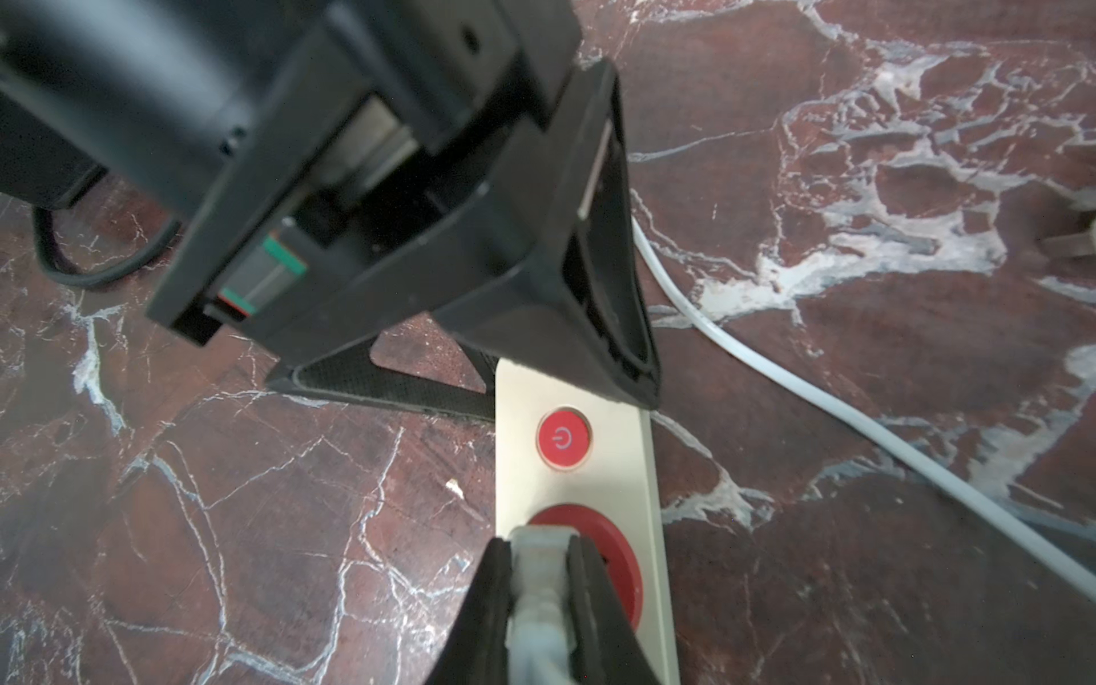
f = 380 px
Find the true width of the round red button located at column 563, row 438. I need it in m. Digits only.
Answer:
0.016
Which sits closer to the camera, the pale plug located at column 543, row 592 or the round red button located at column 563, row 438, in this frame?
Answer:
pale plug
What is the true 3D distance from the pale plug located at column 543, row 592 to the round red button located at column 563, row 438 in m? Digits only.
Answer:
0.044
